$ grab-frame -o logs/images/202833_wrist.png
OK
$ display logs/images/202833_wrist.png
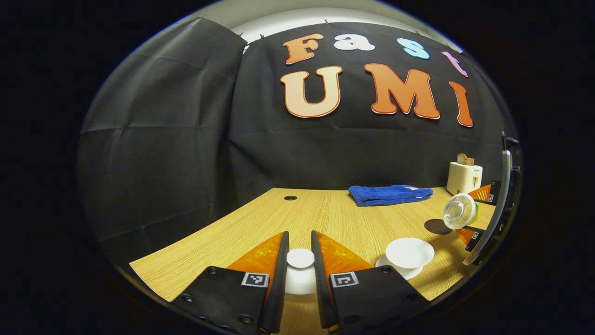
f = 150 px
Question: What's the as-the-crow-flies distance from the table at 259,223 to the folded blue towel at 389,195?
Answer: 0.503 meters

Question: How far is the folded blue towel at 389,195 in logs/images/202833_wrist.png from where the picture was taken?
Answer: 0.517 meters

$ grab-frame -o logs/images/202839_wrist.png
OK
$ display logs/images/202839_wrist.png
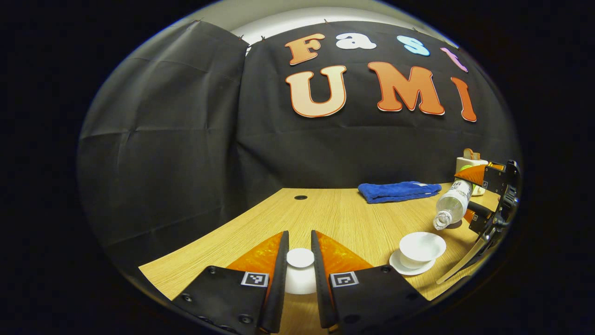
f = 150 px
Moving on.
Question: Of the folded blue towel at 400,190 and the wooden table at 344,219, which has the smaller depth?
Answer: the wooden table

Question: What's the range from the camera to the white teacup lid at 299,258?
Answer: 0.097 meters

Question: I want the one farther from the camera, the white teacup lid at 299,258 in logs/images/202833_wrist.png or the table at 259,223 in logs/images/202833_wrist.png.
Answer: the table

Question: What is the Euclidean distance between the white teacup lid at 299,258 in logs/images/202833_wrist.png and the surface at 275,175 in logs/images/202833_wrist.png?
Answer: 0.748 meters

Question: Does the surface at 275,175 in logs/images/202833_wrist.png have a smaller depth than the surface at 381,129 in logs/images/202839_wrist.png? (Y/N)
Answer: N

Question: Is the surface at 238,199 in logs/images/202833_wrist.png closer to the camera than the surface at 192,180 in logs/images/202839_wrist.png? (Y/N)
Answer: N

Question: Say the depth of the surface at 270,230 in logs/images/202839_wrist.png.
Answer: 0.360 meters

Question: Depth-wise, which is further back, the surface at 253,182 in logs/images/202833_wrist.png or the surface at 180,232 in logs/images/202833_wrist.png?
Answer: the surface at 253,182 in logs/images/202833_wrist.png

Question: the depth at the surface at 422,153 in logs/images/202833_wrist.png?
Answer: 0.529 meters

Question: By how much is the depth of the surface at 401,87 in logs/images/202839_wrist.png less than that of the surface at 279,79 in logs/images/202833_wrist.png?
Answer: 0.245 meters

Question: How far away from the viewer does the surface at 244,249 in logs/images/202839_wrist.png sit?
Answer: 0.267 meters

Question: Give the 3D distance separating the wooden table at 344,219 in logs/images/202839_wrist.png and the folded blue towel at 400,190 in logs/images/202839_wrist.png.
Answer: 0.307 meters

